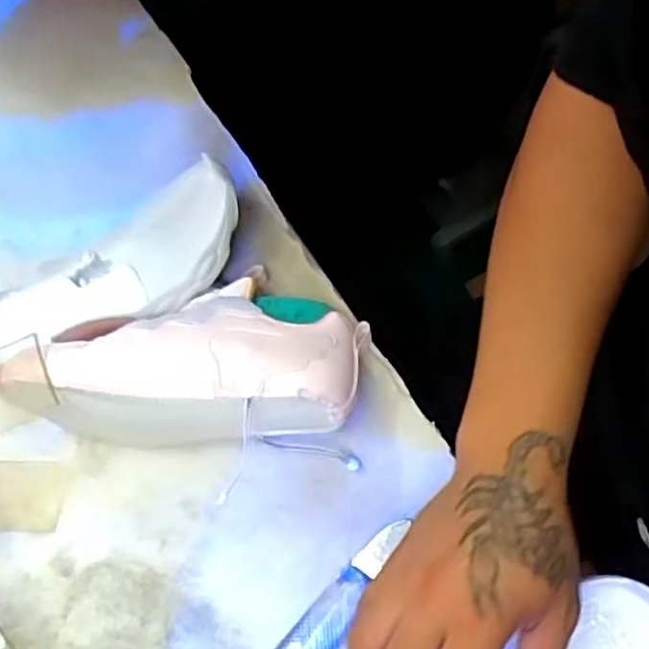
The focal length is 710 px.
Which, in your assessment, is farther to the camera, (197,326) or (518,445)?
(197,326)

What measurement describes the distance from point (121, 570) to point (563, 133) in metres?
0.374

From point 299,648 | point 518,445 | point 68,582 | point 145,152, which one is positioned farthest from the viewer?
point 145,152

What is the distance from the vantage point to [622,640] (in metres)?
0.373

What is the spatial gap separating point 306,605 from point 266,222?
264 millimetres

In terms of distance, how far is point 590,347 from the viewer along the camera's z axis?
0.373m

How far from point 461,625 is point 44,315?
1.092 ft

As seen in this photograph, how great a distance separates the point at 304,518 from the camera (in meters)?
0.447

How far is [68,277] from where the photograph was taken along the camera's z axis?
1.645 feet

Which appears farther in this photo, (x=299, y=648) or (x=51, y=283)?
(x=51, y=283)

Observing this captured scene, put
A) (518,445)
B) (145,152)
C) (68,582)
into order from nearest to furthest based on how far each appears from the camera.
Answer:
(518,445)
(68,582)
(145,152)

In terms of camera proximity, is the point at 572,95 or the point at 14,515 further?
the point at 14,515

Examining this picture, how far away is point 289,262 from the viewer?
0.507 meters

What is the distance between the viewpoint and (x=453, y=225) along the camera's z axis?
4.065 ft

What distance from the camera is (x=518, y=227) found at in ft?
1.296

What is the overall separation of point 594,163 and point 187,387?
261 millimetres

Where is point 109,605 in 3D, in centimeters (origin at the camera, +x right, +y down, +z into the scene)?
(-13.2, 17.6, 45.3)

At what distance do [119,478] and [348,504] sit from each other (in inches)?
5.99

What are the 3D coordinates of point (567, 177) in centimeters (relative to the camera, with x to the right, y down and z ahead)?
(13.4, -8.0, 37.7)

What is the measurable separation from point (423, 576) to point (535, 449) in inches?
3.37

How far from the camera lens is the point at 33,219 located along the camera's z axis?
0.565 meters

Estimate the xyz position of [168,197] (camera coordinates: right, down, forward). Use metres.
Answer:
(-0.105, -0.087, 0.512)

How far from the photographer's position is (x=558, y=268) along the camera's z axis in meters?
0.381
